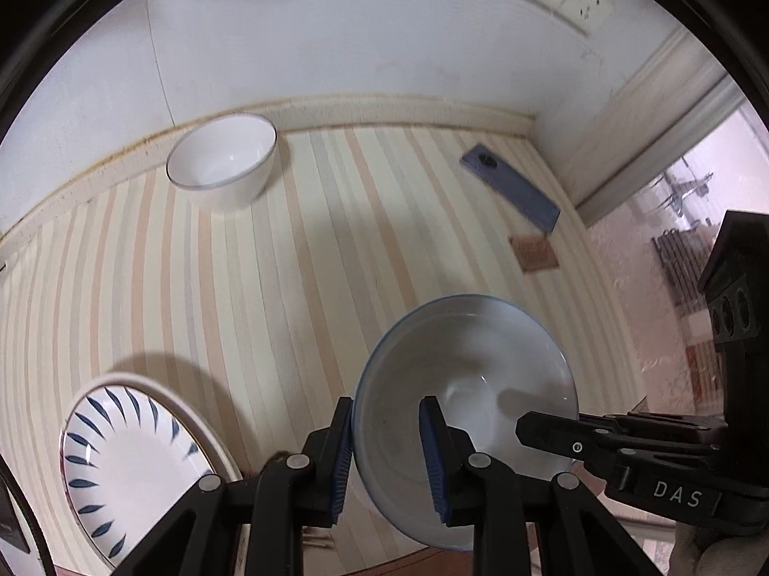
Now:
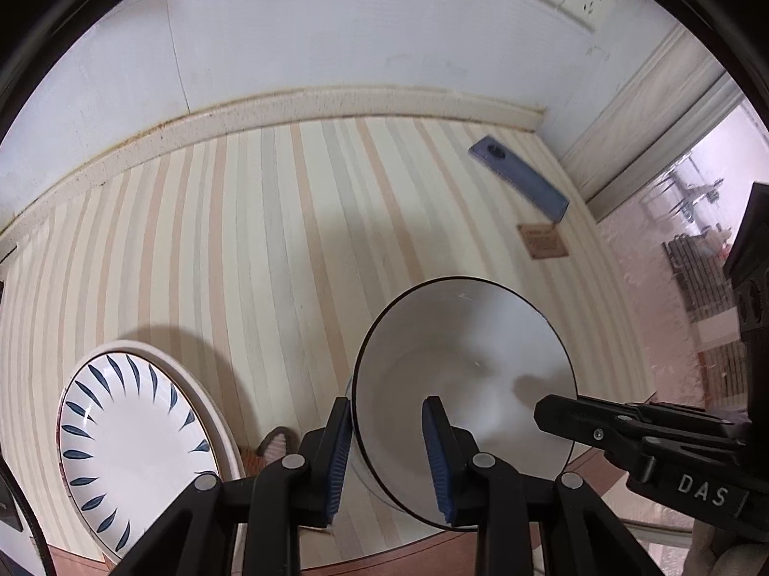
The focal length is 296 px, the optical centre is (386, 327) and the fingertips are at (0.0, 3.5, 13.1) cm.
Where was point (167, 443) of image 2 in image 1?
[170, 472]
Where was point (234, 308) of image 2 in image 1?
[229, 334]
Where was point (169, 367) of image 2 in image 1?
[168, 400]
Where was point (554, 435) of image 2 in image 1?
[536, 449]
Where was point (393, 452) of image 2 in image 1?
[392, 465]
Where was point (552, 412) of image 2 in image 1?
[533, 428]
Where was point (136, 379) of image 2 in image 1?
[136, 411]
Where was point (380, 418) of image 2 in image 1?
[379, 433]
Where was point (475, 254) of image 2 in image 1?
[467, 268]
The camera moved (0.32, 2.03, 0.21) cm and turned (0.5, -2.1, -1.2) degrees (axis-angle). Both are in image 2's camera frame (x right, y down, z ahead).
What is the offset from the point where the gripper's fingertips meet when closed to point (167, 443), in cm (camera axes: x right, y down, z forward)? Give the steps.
Same point in image 1: (170, 472)
Lens distortion: too large to triangulate
Depth by eye ≈ 16.6 cm
Right of the camera ≈ -16.6 cm
Down from the camera ≈ 8.9 cm
Offset = (right, down, depth) − fingertips = (-16.6, 8.9, 16.6) − (0.0, 3.5, 13.1) = (-16.6, 5.4, 3.5) cm
Would the fingertips close on that exact spot? no
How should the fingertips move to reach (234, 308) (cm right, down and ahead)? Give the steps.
Same point in image 1: (229, 334)
Lens distortion: too large to triangulate
Depth by eye ≈ 22.0 cm
Right of the camera ≈ -12.5 cm
Down from the camera ≈ -1.5 cm
Offset = (right, down, depth) − fingertips = (-12.5, -1.5, 22.0) − (0.0, 3.5, 13.1) = (-12.5, -5.0, 8.9) cm
Would the fingertips close on that exact spot? no
